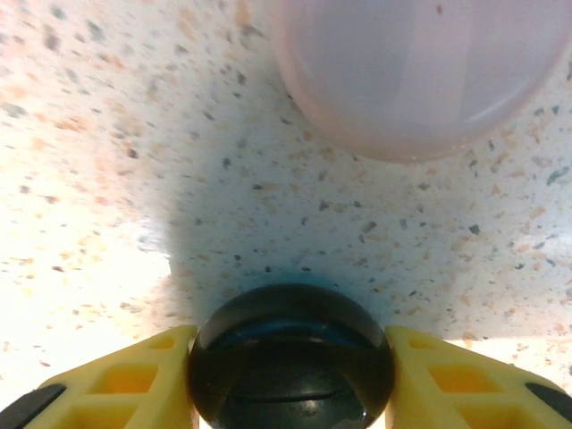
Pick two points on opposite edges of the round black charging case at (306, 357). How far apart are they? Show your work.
Actual span ~ 4.4 cm
Endpoints: (189, 357), (391, 357)
Span in pixels = 391 - 189 = 202 px
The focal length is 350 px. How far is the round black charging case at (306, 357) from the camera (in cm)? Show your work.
Distance from the camera = focal length * actual span / span in pixels = 350 * 4.4 / 202 = 7.6 cm
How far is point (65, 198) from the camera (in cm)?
8.6
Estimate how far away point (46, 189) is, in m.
0.085
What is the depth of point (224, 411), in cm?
7.7
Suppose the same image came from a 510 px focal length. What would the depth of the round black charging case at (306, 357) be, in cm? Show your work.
Distance from the camera = focal length * actual span / span in pixels = 510 * 4.4 / 202 = 11.1 cm
